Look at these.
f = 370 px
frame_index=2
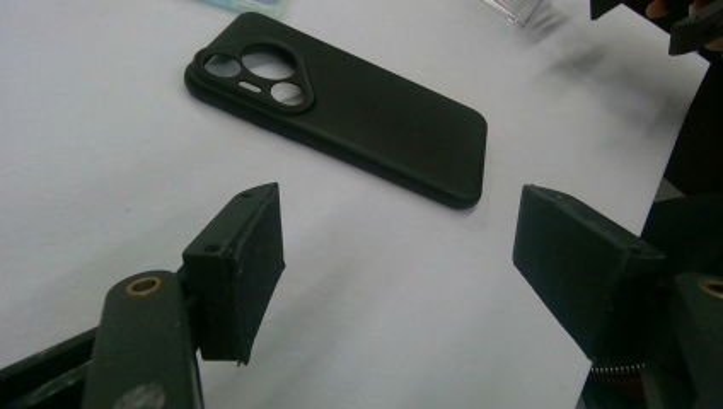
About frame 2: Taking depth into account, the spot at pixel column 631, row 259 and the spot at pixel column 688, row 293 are 1 cm apart.
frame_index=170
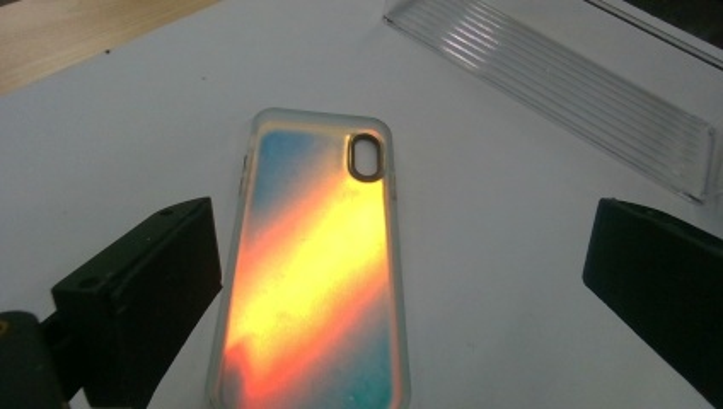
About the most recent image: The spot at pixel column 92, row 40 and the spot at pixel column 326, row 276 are 23 cm apart.
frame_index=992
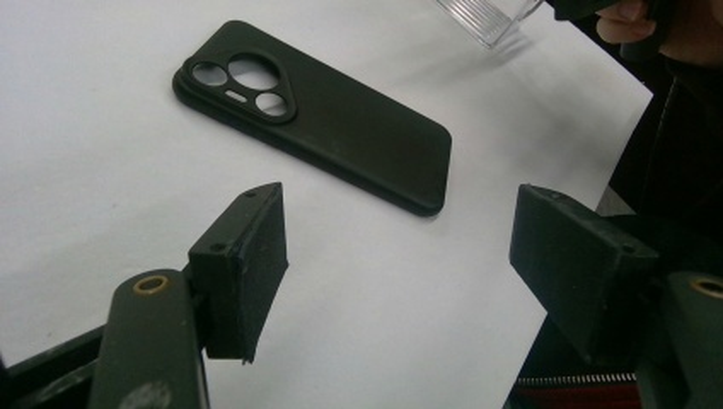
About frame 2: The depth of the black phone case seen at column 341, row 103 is 20 cm.
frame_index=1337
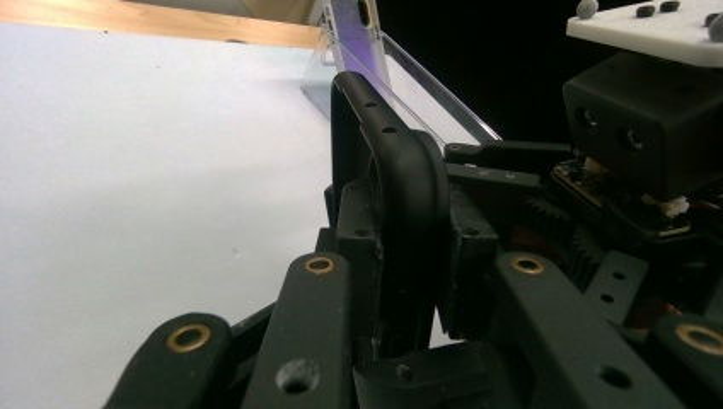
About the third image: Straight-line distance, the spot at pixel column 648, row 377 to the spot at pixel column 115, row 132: 21 cm.
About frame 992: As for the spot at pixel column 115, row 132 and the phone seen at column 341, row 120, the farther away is the phone seen at column 341, row 120.
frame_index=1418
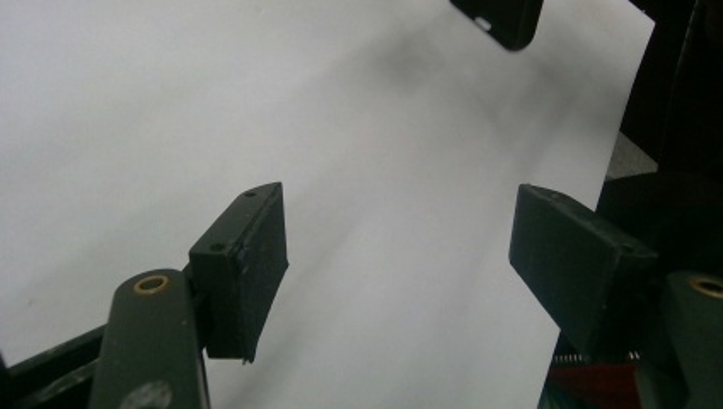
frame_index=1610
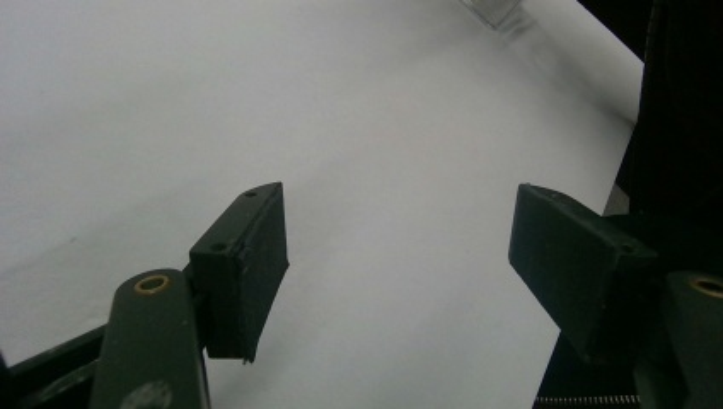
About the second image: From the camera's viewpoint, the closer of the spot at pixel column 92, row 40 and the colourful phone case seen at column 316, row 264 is the colourful phone case seen at column 316, row 264.
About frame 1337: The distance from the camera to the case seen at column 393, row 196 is 8 cm.
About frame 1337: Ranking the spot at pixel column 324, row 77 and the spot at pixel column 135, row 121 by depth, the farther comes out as the spot at pixel column 324, row 77.
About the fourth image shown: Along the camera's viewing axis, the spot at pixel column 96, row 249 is 20 cm out.
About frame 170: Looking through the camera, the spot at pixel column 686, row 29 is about 35 cm away.
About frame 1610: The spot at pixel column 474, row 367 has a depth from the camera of 18 cm.
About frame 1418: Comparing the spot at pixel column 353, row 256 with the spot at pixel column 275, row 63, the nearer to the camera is the spot at pixel column 353, row 256.
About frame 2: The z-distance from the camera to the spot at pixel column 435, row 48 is 28 cm.
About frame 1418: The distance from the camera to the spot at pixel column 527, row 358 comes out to 18 cm.
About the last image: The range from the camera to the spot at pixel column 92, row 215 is 14 cm.
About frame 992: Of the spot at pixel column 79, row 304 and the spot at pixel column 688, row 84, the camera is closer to the spot at pixel column 79, row 304.
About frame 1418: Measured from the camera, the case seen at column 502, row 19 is 21 cm away.
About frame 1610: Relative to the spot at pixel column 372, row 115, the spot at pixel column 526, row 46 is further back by 13 cm.
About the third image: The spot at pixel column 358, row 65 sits 27 cm from the camera.
